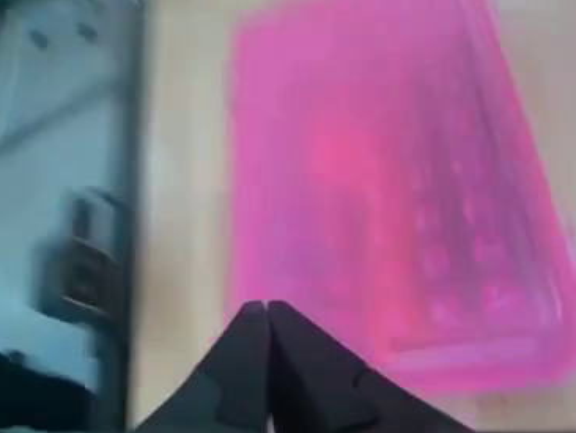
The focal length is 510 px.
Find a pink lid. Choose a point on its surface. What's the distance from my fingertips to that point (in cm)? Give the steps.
Where the fingertips would meet: at (271, 328), depth ≈ 10.9 cm
Pink lid: at (397, 227), depth ≈ 24.6 cm
Forward = object depth − fingertip depth = 24.6 − 10.9 = 13.7 cm
Right of the fingertips ≈ 7.4 cm
Down from the fingertips ≈ -2.5 cm
Total distance = √(forward² + right² + down²) = √(13.7² + 7.4² + (-2.5)²) = 15.8 cm
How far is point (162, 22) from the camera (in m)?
0.434
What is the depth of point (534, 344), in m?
0.196
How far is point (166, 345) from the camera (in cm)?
30.3
